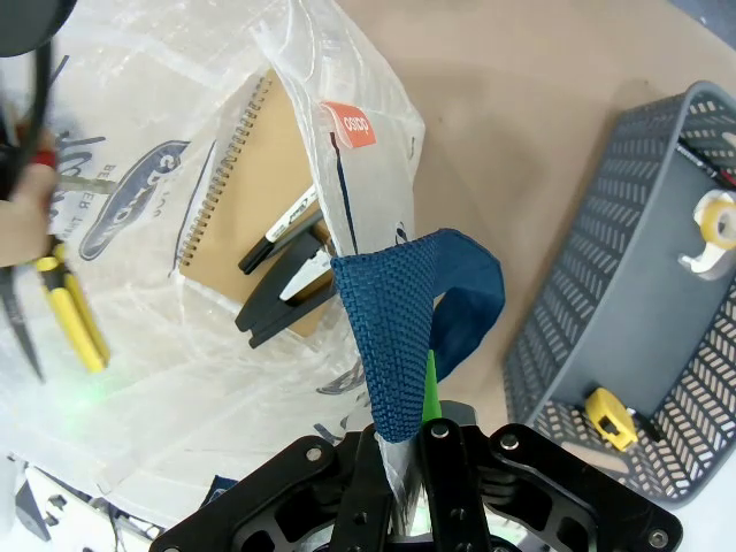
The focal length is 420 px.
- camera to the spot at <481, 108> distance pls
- 12.4 inches
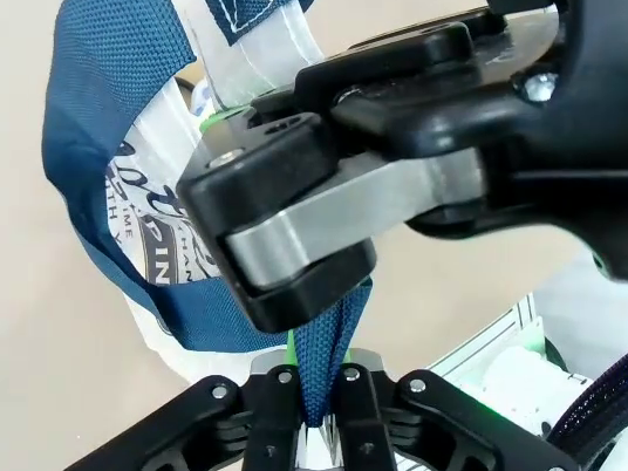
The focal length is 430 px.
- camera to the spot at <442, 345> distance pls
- 18.7 inches
